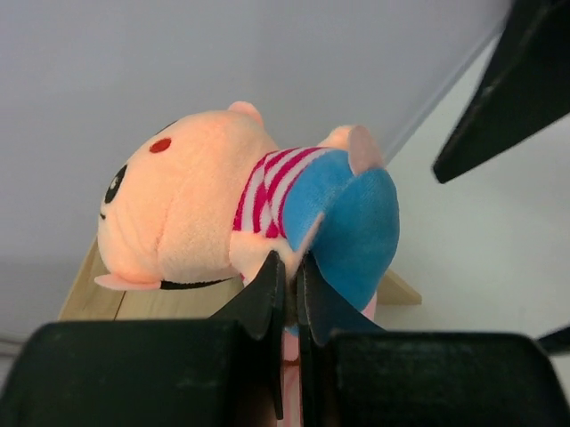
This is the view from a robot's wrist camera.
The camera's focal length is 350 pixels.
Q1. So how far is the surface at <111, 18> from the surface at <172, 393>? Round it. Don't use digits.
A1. Fifty-seven centimetres

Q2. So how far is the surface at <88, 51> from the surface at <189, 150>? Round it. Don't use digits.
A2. Forty-two centimetres

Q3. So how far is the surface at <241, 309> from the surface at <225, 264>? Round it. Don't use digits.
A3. Eight centimetres

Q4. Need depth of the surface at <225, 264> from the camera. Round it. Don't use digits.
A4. Sixteen centimetres

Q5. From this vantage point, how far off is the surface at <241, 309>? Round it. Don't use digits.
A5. Eight centimetres

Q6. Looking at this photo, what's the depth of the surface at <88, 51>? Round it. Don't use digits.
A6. Forty-seven centimetres

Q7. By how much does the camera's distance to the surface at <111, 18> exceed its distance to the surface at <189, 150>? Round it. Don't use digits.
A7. Thirty centimetres

